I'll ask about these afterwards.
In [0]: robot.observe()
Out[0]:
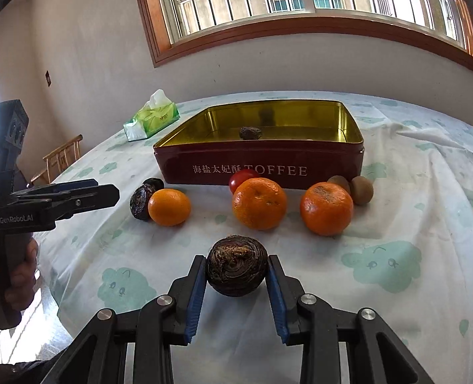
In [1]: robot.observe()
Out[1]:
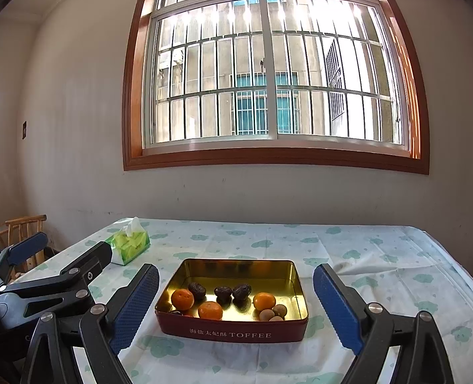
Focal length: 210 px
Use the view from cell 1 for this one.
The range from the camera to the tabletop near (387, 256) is 17.5 inches.
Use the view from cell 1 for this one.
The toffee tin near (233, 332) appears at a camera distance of 9.5 inches.
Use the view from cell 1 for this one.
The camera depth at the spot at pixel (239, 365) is 8.0 inches.
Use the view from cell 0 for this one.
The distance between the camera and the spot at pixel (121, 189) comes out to 10.9 inches.
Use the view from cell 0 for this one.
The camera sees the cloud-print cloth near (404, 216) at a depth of 5.3 inches.
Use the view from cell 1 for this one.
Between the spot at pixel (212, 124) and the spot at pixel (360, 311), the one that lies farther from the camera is the spot at pixel (212, 124).
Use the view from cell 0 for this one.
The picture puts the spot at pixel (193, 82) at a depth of 33.5 inches.
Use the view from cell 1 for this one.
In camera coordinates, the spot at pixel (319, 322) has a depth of 10.7 inches.
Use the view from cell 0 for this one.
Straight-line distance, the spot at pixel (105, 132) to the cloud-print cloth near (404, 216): 70.7 inches.
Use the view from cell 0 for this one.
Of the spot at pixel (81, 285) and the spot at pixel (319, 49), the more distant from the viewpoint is the spot at pixel (319, 49).
